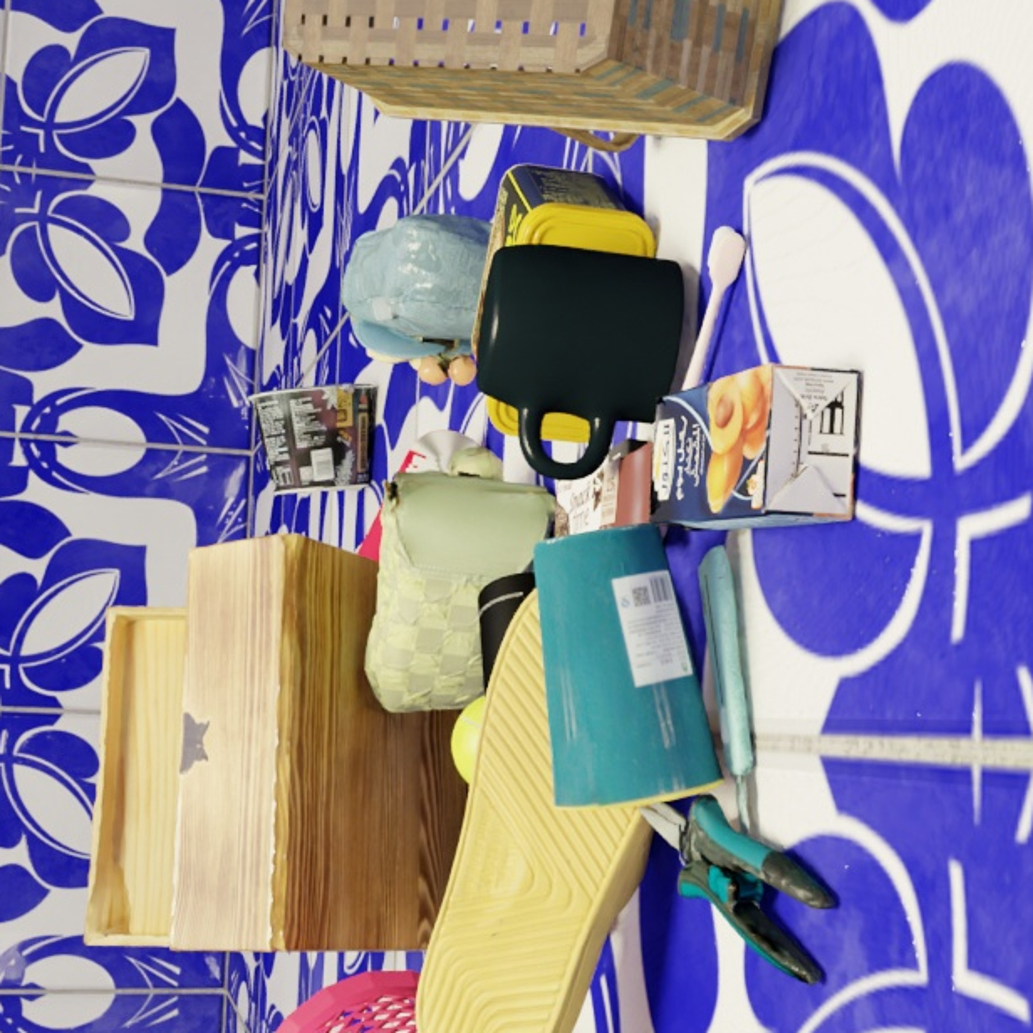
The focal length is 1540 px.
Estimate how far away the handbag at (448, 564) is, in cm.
104.1
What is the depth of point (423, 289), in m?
1.051
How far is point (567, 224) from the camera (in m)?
0.862
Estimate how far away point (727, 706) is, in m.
0.679
